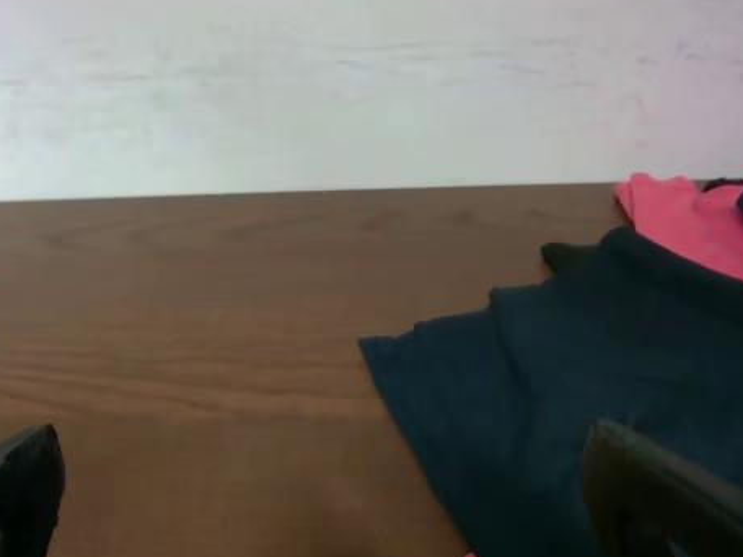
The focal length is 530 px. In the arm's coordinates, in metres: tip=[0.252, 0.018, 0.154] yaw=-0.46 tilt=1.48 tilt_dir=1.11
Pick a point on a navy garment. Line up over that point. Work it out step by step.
Navy garment: at (646, 342)
Going straight down, the gripper lands: below the image
Offset right in the image ≈ 0.199 m
Offset up in the image ≈ 0.207 m
Image right, in the arm's axes = (cos(yaw), sin(yaw)) = (cos(-0.46), sin(-0.46)) = (0.896, -0.444)
Image up, in the arm's axes = (-sin(yaw), cos(yaw)) = (0.444, 0.896)
Move = offset right × image right + offset up × image up = 0.199 × (0.896, -0.444) + 0.207 × (0.444, 0.896) = (0.270, 0.097) m
New position = tip + move = (0.252, 0.018) + (0.270, 0.097) = (0.522, 0.115) m
Distance to move = √(0.270² + 0.097²) = 0.287 m
Lined up before moving (within 0.02 m)? 0.287 ≥ 0.02, so no
